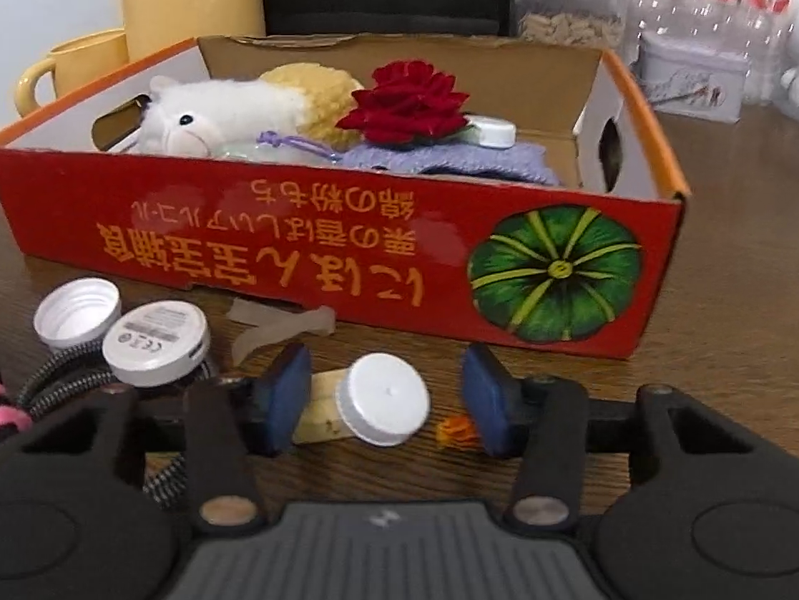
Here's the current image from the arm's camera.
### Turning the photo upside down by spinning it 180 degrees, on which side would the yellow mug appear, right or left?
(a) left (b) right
b

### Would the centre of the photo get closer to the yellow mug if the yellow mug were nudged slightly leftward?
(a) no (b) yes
a

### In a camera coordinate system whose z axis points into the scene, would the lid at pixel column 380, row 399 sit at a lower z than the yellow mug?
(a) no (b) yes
b

